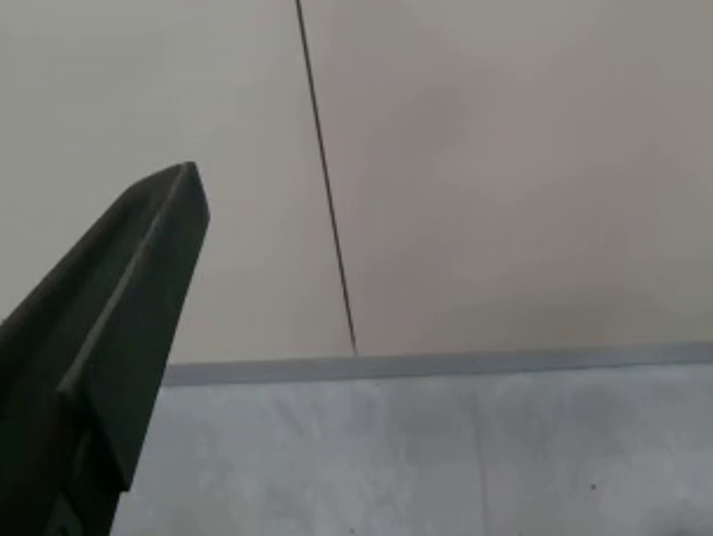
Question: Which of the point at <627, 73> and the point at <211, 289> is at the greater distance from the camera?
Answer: the point at <211, 289>

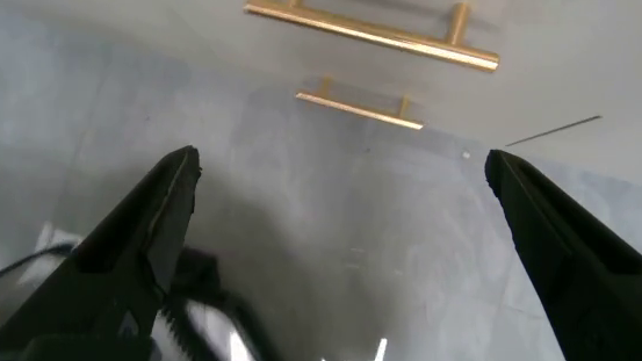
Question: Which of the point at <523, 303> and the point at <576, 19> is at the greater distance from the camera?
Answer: the point at <523, 303>

